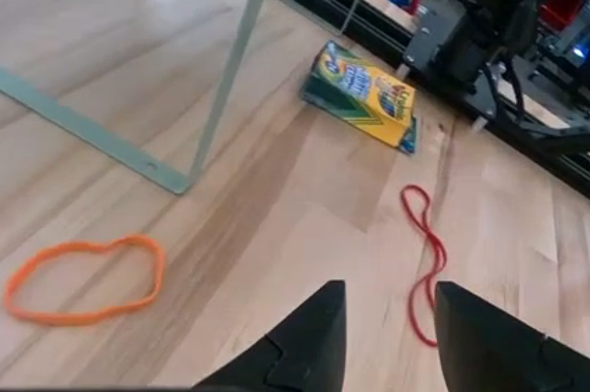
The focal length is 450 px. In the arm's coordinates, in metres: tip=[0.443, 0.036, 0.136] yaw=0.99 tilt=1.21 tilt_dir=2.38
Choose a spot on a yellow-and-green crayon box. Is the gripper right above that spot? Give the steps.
Yellow-and-green crayon box: at (352, 89)
Spot straight below the gripper: below the image
Error right in the image: about 0.030 m
Error up in the image: about 0.306 m
Image right, in the arm's axes = (cos(yaw), sin(yaw)) = (cos(0.99), sin(0.99)) = (0.549, 0.836)
Image up, in the arm's axes = (-sin(yaw), cos(yaw)) = (-0.836, 0.549)
Move = error right * image right + error up * image up = 0.030 * (0.549, 0.836) + 0.306 * (-0.836, 0.549) = (-0.239, 0.193) m
New position = tip + move = (0.443, 0.036) + (-0.239, 0.193) = (0.204, 0.229) m
Distance to move = sqrt((-0.239)^2 + 0.193^2) = 0.307 m
Lined up (within 0.02 m)? 0.307 >= 0.02, so no
